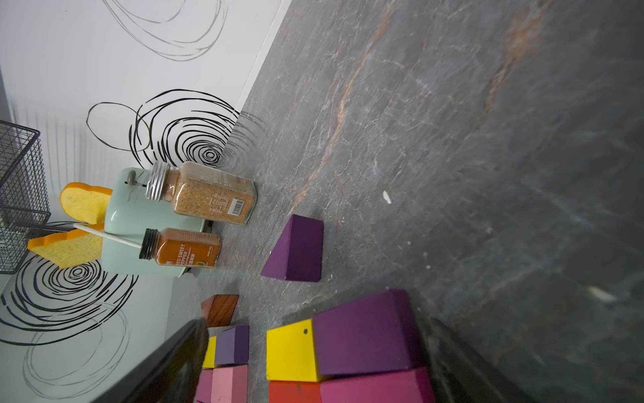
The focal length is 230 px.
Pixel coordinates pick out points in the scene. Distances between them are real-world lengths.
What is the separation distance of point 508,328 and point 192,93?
1.913 ft

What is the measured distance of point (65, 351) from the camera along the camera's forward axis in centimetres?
56.5

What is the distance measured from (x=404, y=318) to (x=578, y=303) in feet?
0.18

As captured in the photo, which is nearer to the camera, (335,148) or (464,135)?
(464,135)

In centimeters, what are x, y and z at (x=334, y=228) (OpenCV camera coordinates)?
(1.4, 1.9, 16.2)

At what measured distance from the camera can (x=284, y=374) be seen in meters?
0.15

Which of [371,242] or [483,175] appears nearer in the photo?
[483,175]

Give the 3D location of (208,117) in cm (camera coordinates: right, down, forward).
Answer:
(-24.9, -18.1, 52.6)

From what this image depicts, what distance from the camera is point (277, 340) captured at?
0.537 ft

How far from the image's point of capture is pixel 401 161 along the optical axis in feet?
0.42

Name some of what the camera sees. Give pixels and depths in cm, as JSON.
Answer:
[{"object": "purple brick", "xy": [363, 334], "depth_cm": 10.8}]

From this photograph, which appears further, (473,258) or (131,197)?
(131,197)

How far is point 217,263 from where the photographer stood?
372 mm

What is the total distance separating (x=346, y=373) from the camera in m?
0.11

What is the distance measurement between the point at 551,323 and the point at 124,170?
0.56 metres

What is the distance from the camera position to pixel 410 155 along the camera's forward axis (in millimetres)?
125

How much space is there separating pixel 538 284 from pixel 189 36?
55.0 cm

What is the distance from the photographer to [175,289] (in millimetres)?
645
